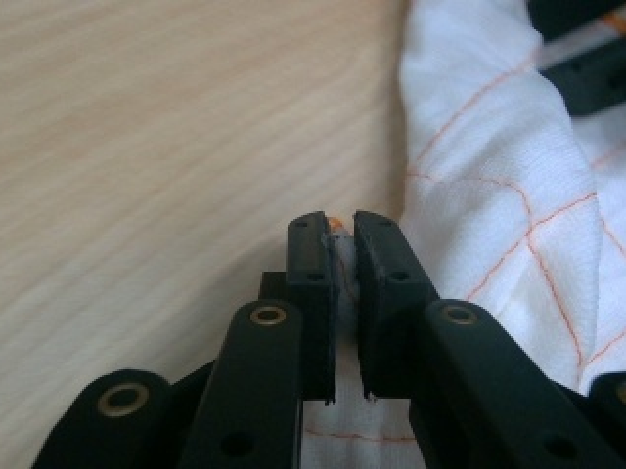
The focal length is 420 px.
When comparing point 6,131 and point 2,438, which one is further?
point 6,131

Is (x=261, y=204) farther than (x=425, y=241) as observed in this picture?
Yes

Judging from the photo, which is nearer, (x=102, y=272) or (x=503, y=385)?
(x=503, y=385)

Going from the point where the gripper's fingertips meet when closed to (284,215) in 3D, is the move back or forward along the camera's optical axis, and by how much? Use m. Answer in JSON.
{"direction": "forward", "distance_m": 0.019}

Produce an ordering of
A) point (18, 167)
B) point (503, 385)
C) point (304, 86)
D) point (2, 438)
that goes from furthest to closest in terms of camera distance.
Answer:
point (304, 86), point (18, 167), point (2, 438), point (503, 385)

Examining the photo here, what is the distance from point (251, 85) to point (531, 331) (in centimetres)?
11.6

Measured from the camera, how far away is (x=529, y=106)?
0.440 ft

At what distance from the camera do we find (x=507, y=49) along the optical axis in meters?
0.16

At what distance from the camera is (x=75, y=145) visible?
0.13 m

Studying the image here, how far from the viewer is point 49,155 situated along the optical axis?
0.13 metres

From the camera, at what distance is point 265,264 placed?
0.408ft

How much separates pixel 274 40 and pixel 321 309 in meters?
0.12

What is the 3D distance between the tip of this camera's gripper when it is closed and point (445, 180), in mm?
38

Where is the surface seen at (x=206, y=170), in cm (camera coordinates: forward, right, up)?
(13.5, -3.4, 2.0)

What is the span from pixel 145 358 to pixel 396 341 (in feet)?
0.23

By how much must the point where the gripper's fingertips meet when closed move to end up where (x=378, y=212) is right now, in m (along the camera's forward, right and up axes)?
(0.021, 0.014, 0.014)

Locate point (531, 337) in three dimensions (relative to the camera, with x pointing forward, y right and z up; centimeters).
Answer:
(10.4, 5.3, -2.5)

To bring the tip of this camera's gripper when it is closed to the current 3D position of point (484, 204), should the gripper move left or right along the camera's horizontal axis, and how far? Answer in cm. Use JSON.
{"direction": "right", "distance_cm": 3.7}

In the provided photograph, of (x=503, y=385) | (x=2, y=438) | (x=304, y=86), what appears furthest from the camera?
(x=304, y=86)

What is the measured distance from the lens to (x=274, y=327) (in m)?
0.07

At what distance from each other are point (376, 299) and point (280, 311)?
18 mm

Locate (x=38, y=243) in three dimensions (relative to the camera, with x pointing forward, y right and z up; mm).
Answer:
(119, -80, -3)

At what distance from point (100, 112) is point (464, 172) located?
0.385ft

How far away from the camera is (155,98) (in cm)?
14.3

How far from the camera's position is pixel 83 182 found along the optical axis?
5.04 inches

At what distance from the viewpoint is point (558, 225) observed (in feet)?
0.36
